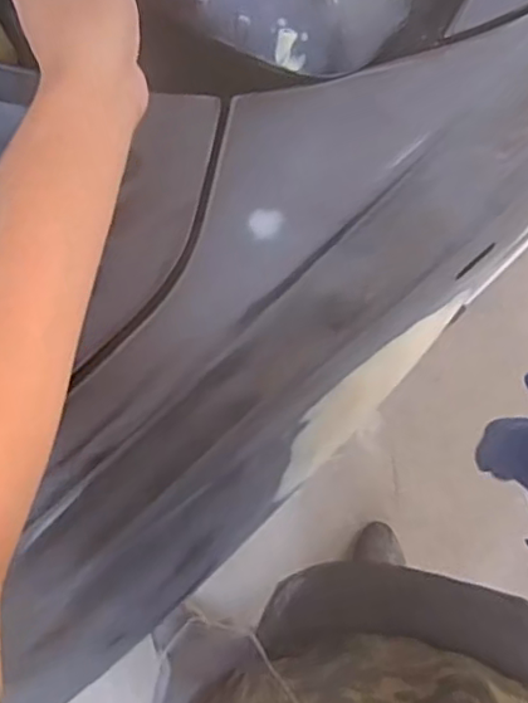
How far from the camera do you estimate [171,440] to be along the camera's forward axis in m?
0.477

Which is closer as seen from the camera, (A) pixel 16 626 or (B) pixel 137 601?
(A) pixel 16 626

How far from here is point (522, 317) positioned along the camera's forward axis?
1563 mm

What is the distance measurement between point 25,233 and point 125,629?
395mm

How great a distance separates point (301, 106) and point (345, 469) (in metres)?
1.098

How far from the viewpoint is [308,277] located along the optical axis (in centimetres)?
44.9

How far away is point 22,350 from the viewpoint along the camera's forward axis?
319 millimetres

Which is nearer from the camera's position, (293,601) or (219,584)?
(293,601)

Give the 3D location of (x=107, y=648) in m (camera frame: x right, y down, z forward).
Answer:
(-0.130, 0.242, 0.601)

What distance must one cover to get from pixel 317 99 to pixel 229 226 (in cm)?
9.0

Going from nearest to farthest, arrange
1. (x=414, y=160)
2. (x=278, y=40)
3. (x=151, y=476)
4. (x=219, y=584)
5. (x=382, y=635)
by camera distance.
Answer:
(x=278, y=40) < (x=414, y=160) < (x=151, y=476) < (x=382, y=635) < (x=219, y=584)

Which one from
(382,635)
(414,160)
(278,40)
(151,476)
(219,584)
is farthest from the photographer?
(219,584)

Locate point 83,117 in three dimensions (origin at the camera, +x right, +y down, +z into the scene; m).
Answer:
(-0.088, -0.115, 0.338)

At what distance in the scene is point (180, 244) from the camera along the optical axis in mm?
415

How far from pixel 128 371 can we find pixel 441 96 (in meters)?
0.251

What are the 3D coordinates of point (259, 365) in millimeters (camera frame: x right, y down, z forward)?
(-3, 8, 478)

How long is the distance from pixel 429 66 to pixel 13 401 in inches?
12.00

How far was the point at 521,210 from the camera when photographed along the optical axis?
2.012 ft

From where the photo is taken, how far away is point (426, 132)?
438 millimetres

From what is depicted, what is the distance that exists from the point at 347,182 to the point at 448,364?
1.151 meters

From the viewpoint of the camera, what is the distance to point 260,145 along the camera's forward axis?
415 mm

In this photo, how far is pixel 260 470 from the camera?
1.953ft

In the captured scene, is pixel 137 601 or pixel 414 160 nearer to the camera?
pixel 414 160
